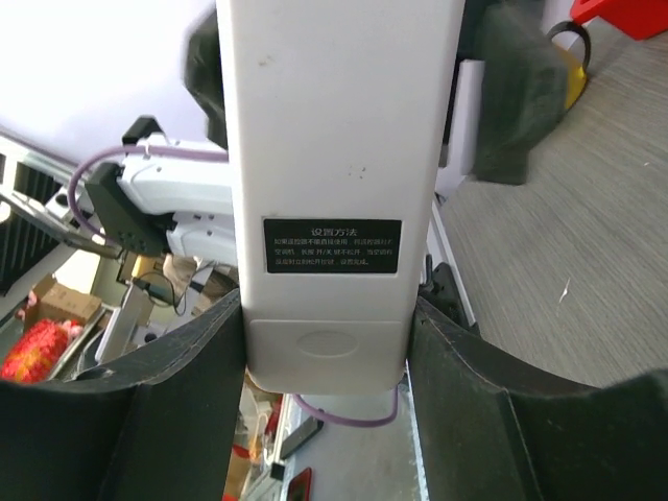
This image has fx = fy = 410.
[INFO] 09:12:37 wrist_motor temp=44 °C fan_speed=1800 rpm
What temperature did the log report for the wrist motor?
The wrist motor temperature was 44 °C.
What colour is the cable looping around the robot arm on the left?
The cable is a dull purple.
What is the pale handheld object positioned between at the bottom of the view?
Two dark gripper fingers.
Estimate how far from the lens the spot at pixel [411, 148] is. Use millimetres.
101
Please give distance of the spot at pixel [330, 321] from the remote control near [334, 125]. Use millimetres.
57
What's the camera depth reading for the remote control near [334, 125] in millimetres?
98
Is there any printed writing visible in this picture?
Yes, there is.
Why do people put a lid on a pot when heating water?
To trap heat so it boils faster.
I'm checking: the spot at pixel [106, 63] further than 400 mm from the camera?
yep
